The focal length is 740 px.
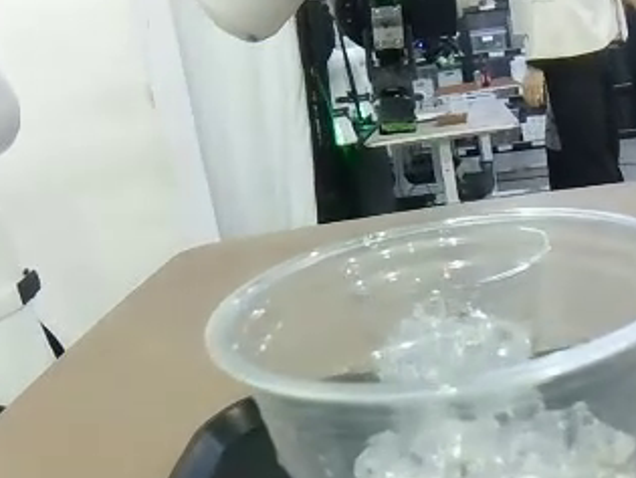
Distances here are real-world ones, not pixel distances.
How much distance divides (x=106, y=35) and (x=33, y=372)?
1138 millimetres

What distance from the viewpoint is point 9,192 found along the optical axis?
5.867ft

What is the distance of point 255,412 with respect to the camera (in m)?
0.40

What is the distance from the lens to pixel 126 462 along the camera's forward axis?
0.39 meters

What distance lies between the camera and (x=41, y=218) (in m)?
1.80

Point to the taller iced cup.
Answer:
(483, 456)

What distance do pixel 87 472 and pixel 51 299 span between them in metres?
1.58

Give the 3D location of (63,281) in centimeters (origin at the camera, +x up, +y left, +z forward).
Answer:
(-10.0, 66.4, 184.6)

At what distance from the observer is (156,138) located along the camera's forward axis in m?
1.74

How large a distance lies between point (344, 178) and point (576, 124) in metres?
0.93

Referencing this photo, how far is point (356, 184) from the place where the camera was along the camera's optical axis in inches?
115.29

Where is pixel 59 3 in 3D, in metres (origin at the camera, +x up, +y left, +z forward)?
(0.578, 0.627, 1.659)

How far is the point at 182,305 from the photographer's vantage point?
2.162 feet

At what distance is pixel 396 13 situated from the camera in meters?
0.47
